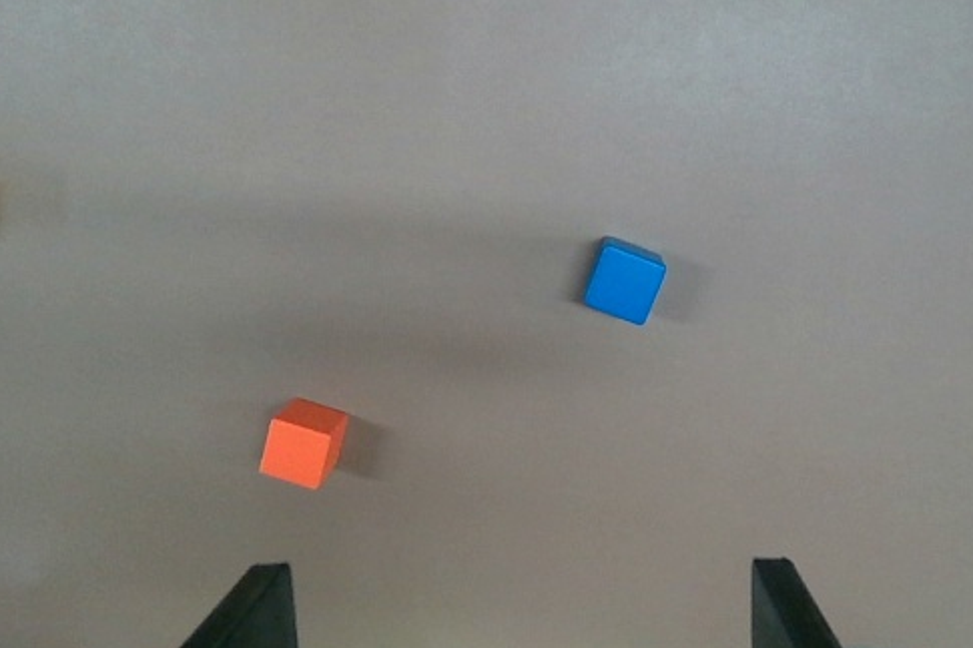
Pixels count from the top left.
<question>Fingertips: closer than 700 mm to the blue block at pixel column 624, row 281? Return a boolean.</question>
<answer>True</answer>
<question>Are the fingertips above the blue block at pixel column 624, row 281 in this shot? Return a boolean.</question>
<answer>False</answer>
